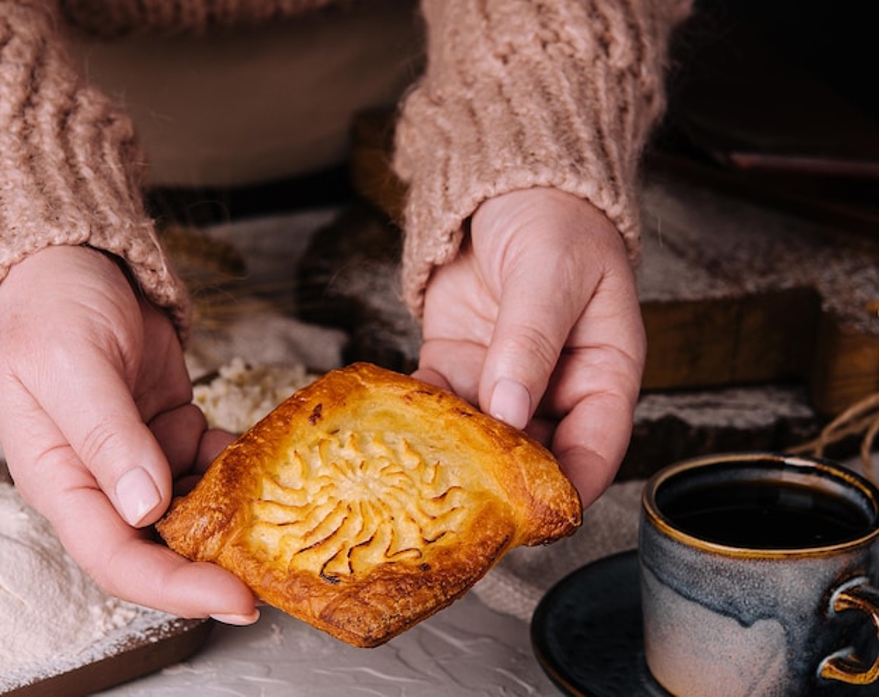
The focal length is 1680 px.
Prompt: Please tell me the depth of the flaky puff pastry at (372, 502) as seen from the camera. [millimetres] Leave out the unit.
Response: 524

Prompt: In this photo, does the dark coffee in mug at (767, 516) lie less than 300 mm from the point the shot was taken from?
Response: No

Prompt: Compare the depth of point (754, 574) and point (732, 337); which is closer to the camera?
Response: point (754, 574)

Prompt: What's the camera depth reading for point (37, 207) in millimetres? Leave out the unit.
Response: 561

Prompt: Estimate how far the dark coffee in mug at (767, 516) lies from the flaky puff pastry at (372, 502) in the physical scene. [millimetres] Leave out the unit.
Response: 130

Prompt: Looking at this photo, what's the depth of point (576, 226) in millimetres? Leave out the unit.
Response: 589

